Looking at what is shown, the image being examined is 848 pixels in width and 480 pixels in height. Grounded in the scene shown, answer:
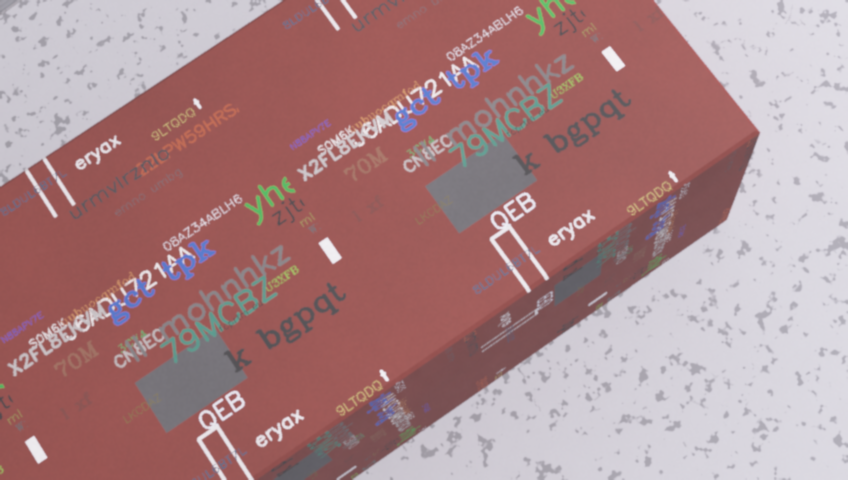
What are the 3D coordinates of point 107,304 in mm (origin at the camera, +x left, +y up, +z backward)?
(64, -13, -318)

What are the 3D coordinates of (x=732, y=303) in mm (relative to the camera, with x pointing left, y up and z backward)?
(-74, -15, -375)

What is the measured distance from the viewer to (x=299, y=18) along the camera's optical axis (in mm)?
331

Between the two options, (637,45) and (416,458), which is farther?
(416,458)

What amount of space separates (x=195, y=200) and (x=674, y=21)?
0.458ft

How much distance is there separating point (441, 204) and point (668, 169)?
1.82 inches

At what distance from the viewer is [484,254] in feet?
1.032

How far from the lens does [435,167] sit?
320 mm

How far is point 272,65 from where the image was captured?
329 millimetres

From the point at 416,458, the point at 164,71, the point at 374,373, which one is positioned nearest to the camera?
the point at 374,373

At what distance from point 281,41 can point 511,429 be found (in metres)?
0.108

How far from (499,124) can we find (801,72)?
0.342 ft

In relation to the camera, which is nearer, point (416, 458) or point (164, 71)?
point (416, 458)

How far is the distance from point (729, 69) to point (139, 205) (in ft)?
0.506

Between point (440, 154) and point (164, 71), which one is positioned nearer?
point (440, 154)

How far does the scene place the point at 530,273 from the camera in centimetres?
31.3

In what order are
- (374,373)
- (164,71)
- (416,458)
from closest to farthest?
(374,373) < (416,458) < (164,71)

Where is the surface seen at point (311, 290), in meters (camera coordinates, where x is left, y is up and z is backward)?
(0.023, -0.010, -0.315)

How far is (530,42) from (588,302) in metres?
0.067

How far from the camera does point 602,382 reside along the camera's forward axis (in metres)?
0.372

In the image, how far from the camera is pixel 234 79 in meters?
0.329

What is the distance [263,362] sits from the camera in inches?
12.30

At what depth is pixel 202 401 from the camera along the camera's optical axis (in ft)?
1.021
